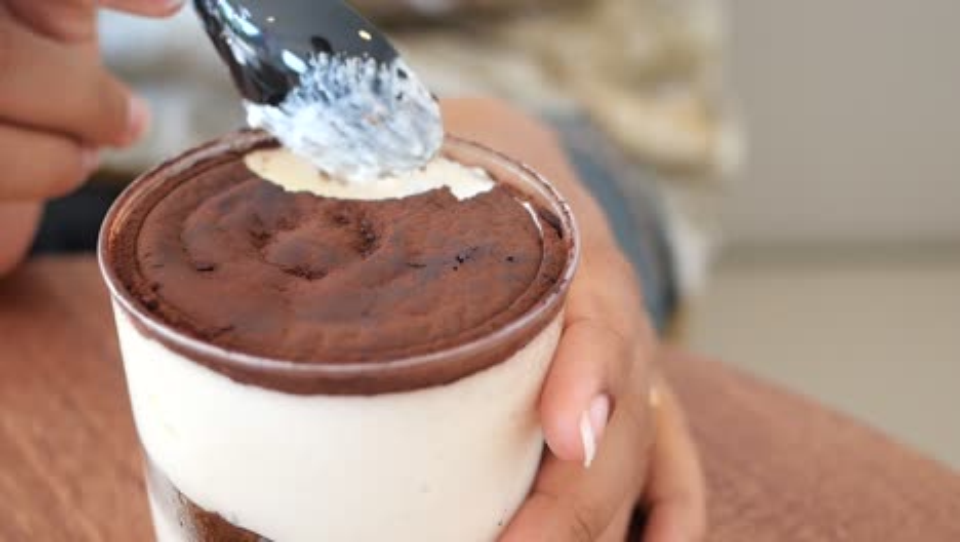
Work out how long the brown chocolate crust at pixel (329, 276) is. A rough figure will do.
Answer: ~8 centimeters
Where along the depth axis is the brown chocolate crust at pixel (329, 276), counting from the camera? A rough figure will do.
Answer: ~33 centimeters
